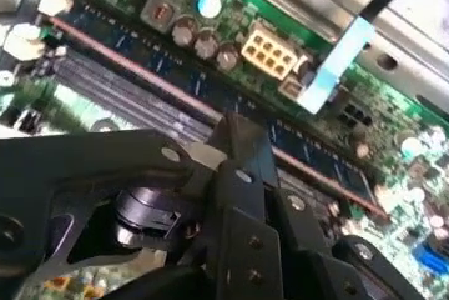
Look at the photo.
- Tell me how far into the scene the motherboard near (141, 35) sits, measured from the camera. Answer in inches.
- 7.4 in
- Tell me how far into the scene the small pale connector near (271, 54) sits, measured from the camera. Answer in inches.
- 6.9 in
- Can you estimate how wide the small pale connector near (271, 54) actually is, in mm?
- 13 mm
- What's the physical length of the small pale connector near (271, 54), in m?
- 0.020 m
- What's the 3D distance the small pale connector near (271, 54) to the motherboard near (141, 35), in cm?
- 5.0 cm
